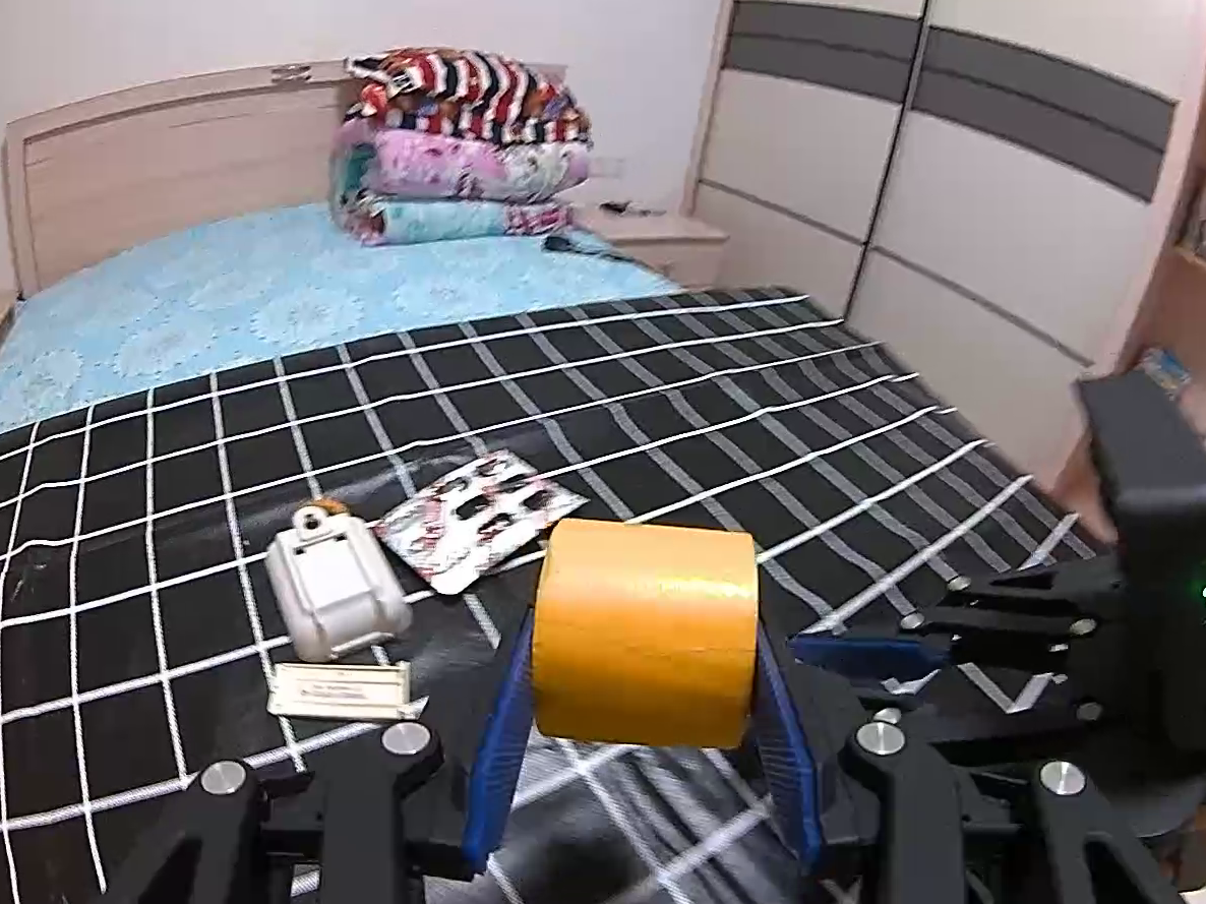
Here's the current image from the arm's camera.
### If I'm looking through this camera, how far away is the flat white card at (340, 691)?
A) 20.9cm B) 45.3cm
A) 20.9cm

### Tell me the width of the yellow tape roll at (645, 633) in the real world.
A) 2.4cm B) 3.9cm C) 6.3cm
B) 3.9cm

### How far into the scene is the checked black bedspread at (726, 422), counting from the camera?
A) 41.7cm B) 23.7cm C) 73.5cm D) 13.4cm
A) 41.7cm

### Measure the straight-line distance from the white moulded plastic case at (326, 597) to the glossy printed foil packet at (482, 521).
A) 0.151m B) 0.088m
B) 0.088m

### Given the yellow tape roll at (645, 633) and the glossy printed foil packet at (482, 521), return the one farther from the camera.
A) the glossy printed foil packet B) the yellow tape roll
A) the glossy printed foil packet

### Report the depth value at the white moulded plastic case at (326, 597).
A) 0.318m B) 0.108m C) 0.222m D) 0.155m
C) 0.222m

